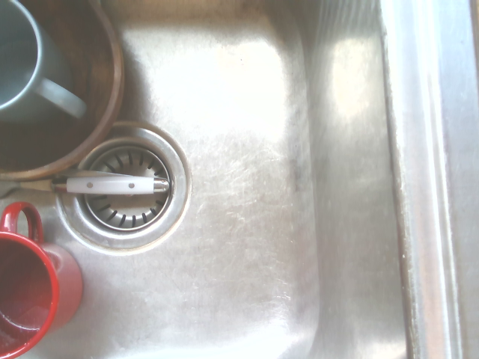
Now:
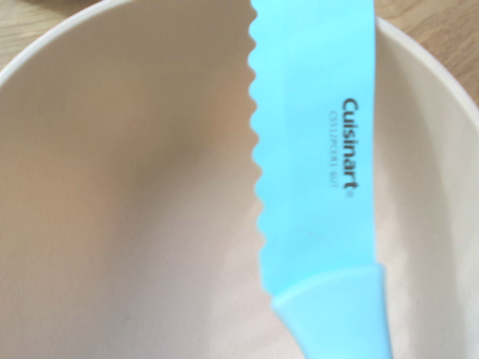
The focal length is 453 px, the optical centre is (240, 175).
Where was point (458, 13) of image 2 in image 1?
out of view
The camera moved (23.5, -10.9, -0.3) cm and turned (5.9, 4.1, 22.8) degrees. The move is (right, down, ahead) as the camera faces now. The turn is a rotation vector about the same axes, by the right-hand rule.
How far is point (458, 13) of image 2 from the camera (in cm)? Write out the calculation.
Match in image 1: out of view, so can't triangulate
Depth by eye ≈ 28.0 cm
